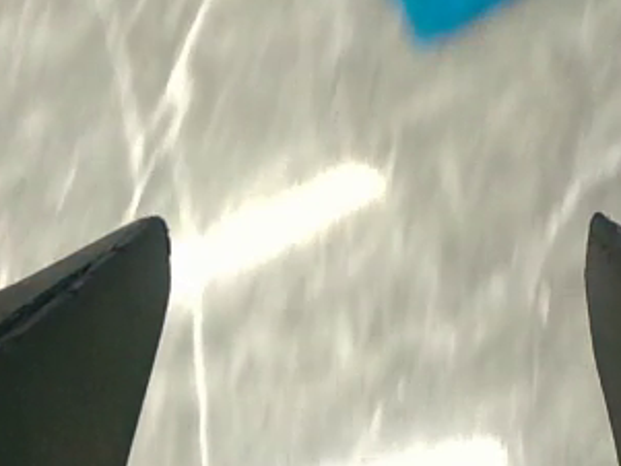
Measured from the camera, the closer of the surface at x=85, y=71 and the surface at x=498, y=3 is the surface at x=498, y=3.
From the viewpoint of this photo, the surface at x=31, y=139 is 39.8cm away.
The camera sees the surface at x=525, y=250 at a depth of 32.9cm.
